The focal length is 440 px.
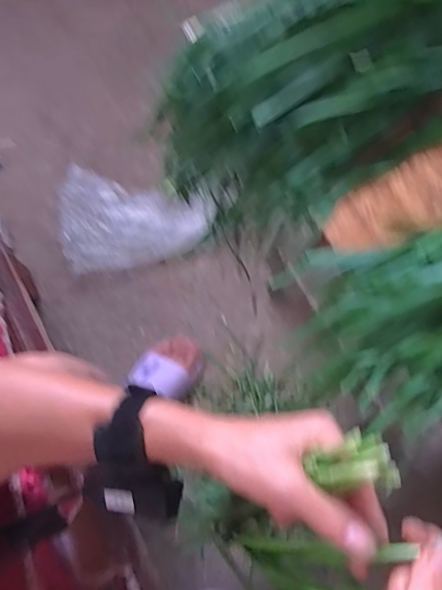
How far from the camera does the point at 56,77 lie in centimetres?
130.2

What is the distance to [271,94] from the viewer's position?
388mm

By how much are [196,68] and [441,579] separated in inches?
17.38

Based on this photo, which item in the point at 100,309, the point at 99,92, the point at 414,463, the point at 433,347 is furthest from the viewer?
the point at 99,92

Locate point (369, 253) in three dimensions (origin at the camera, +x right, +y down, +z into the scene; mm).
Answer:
(127, -33, 368)

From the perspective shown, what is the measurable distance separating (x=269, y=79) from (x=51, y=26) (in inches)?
46.29

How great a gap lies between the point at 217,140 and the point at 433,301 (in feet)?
0.768

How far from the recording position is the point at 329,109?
0.384m

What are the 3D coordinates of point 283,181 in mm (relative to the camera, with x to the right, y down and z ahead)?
(56, -96, 390)

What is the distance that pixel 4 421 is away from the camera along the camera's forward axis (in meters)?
0.312

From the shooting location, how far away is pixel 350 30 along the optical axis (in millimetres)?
383

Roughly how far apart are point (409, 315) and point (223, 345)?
2.040 ft

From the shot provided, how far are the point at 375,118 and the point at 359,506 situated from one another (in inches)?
12.42

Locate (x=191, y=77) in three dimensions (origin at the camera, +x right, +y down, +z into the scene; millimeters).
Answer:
(-25, -199, 434)

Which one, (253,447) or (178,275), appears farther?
(178,275)

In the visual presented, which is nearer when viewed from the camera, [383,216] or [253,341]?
[383,216]

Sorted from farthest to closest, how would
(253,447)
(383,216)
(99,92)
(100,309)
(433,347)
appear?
(99,92) → (100,309) → (383,216) → (433,347) → (253,447)

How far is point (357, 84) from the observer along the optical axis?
0.384 m

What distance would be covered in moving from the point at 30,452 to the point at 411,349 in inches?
11.68

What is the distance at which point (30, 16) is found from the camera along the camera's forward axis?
1.303m

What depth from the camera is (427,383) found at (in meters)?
0.320

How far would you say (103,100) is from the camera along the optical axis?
1.306 meters
